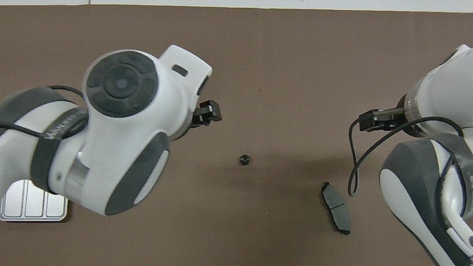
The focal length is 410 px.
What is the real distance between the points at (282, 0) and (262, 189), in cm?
44.0
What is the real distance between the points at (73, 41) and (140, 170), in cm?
63.7
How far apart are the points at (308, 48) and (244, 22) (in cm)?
15.6
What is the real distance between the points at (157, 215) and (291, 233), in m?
0.288
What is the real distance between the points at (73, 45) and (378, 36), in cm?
69.3
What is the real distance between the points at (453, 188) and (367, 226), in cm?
44.8
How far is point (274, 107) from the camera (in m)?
0.897
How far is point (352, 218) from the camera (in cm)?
86.3
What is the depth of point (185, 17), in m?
0.927
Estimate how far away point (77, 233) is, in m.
0.851
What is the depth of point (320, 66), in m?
0.918
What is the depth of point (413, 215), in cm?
44.3
